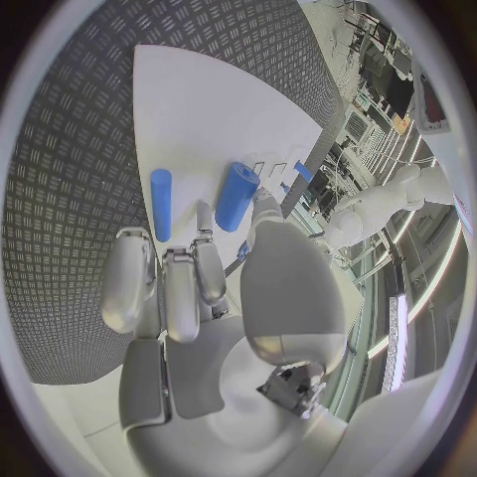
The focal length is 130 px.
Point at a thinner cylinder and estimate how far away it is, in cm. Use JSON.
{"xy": [161, 204], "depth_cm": 8.4}
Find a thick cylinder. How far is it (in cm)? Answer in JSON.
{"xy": [238, 195], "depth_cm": 13.2}
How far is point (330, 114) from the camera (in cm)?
24.2
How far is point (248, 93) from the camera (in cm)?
8.8
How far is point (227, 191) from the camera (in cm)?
13.6
